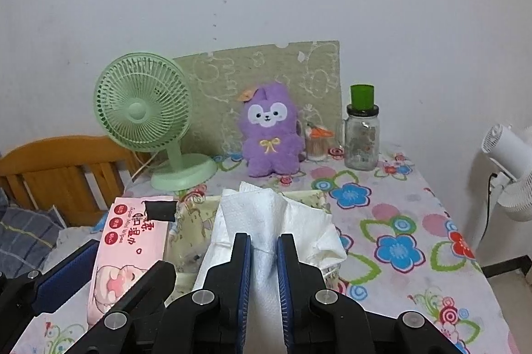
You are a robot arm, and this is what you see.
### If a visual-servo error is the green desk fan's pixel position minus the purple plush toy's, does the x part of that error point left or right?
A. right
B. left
B. left

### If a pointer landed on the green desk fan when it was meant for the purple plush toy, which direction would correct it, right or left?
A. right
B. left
A. right

